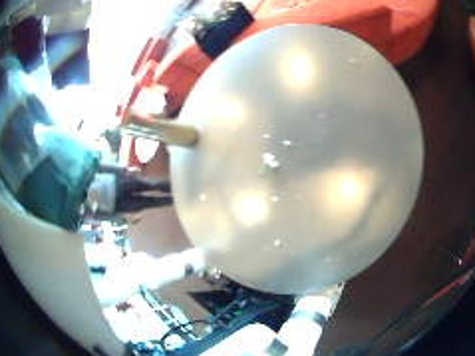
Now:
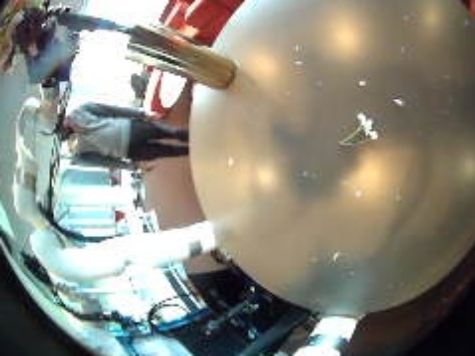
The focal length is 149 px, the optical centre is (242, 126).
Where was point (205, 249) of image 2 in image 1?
[196, 269]
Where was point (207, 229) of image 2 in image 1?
[195, 253]
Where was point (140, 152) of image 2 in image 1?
[126, 205]
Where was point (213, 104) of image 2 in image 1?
[186, 159]
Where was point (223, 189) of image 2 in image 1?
[202, 219]
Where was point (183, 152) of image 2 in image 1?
[166, 201]
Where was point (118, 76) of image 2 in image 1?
[92, 131]
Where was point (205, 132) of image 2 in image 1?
[184, 180]
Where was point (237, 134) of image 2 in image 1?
[205, 178]
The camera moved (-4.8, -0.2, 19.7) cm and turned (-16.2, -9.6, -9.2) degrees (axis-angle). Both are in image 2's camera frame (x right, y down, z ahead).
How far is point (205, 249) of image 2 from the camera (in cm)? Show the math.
Match in image 1: (196, 269)
Lens distortion: too large to triangulate
Depth ≈ 35.8 cm
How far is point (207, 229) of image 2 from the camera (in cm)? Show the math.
Match in image 1: (195, 253)
Lens distortion: too large to triangulate
Depth ≈ 39.7 cm
